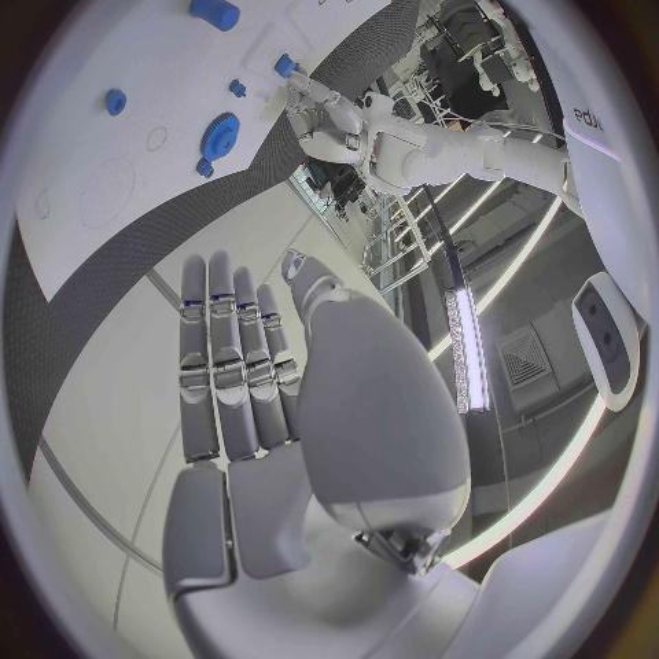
distant one of the spot at pixel column 479, row 378, the spot at pixel column 214, row 238:
the spot at pixel column 214, row 238
the spot at pixel column 466, row 320 depth from viewpoint:
0.54m
the spot at pixel column 162, row 267 to the spot at pixel column 478, row 372 depth separation:
0.32m
Euclidean the spot at pixel column 478, row 372–the spot at pixel column 203, row 207:
0.82m
the spot at pixel column 169, row 434 distance from lens:
0.79m
the spot at pixel column 203, row 207 camera range:
0.29m
